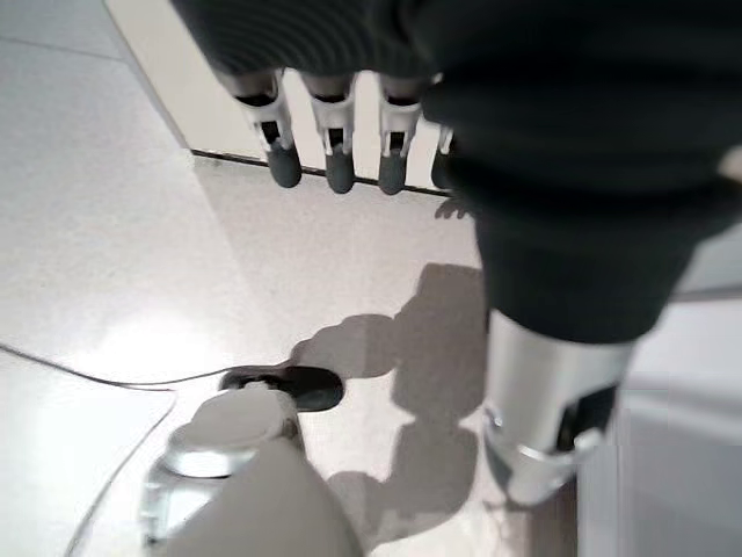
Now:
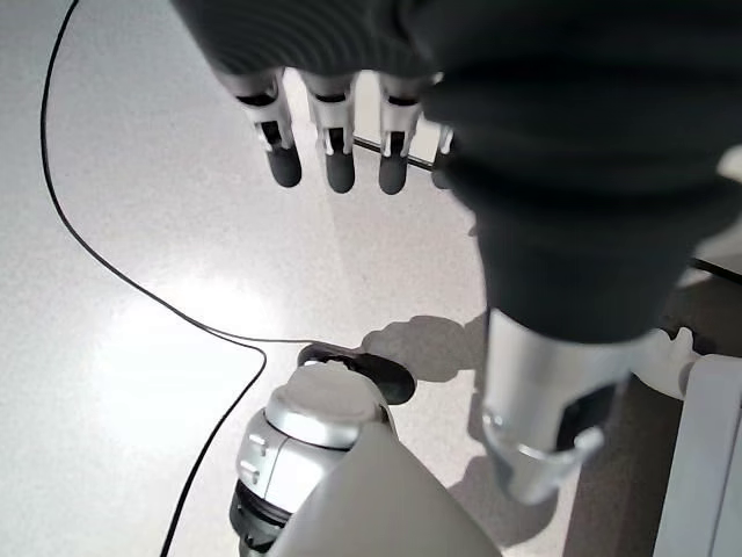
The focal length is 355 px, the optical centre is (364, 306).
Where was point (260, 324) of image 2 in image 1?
[170, 365]
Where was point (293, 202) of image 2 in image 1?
[180, 232]
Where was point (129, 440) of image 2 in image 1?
[46, 523]
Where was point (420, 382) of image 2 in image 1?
[351, 382]
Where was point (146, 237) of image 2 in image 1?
[21, 300]
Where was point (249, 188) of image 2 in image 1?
[129, 226]
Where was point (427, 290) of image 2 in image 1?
[338, 292]
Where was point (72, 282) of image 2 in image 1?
out of view
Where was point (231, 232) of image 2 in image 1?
[117, 276]
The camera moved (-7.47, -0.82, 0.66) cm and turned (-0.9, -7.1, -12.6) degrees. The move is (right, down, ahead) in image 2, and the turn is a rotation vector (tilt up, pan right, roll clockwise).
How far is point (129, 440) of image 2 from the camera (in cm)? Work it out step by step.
Same point in image 1: (46, 523)
Lens distortion: small
Without the rotation = (46, 523) rotated by (0.9, 7.1, 12.6) degrees = (86, 433)
Parallax in x = 86 - 129 = -43 px
Pixels from centre = 86 - 364 = -278 px
Depth = (focal length * move right - pixels from centre * move ahead) / parallax = (355 * (-7.47) - (-278) * 0.66) / (-43) = (-2651.85 - (-183.48)) / (-43) = -2468.37 / (-43) = 57.4 cm
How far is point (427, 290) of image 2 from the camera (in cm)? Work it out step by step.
Same point in image 1: (338, 292)
Lens distortion: small
Without the rotation = (338, 292) rotated by (0.9, 7.1, 12.6) degrees = (386, 286)
Parallax in x = 386 - 427 = -41 px
Pixels from centre = 386 - 364 = 22 px
Depth = (focal length * move right - pixels from centre * move ahead) / parallax = (355 * (-7.47) - 22 * 0.66) / (-41) = (-2651.85 - 14.52) / (-41) = -2666.37 / (-41) = 65.0 cm
